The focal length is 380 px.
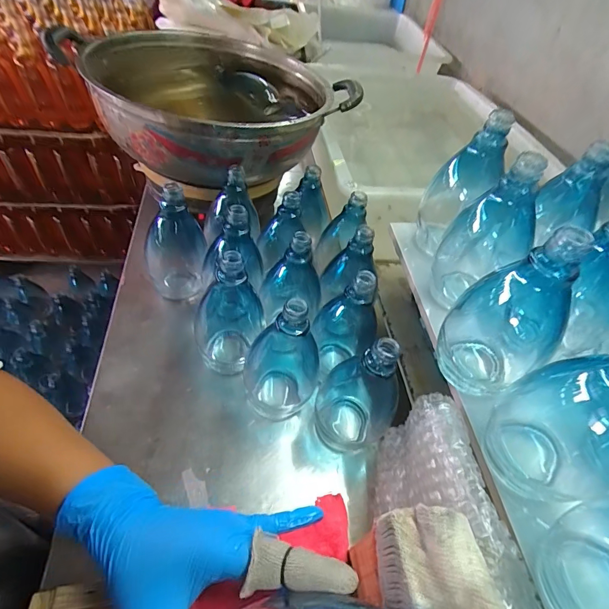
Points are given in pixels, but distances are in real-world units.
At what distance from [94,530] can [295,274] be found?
318mm

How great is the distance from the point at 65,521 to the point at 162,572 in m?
0.08

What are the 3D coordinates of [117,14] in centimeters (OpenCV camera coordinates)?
(-59.8, -92.5, 120.2)

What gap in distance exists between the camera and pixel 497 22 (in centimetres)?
100.9

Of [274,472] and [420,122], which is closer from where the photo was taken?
[274,472]

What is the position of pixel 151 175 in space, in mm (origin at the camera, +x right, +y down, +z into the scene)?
(-226, -191, 556)

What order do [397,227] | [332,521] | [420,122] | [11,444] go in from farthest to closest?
[420,122] > [397,227] > [332,521] > [11,444]

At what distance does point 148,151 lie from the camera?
0.47 m

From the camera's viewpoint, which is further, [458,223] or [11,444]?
[458,223]

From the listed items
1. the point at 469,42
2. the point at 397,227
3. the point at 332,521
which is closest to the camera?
the point at 332,521

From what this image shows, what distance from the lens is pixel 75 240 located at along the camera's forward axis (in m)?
1.25

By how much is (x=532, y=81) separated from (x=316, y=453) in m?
0.89

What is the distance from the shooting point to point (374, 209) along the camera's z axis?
52.5 centimetres

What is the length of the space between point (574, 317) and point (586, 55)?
2.108 ft

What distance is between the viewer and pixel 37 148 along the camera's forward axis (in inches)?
41.53

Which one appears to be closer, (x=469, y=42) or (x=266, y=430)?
(x=266, y=430)

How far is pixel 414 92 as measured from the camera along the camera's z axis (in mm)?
929

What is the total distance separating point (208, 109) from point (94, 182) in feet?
2.31

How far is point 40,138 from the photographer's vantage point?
1033mm

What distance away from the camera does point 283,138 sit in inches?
18.96

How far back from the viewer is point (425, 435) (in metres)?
0.28

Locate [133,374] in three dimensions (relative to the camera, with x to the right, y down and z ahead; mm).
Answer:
(-188, 77, 415)

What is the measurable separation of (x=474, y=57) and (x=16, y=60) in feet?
3.81
